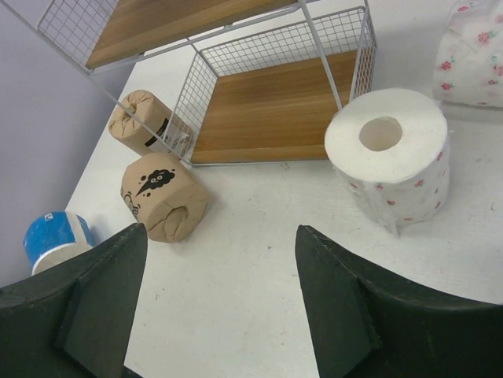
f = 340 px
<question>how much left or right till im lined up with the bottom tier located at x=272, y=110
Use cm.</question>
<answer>Right: 7.8 centimeters</answer>
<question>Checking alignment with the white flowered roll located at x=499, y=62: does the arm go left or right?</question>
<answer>Right</answer>
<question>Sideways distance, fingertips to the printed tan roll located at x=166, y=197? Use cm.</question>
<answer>Left: 8.3 centimeters</answer>
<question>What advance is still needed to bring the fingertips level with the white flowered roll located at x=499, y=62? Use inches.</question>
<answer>8.7 inches</answer>
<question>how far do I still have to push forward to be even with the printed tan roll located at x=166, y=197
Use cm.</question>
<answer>22.1 centimeters</answer>
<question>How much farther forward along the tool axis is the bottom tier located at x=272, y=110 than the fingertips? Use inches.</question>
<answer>14.8 inches</answer>
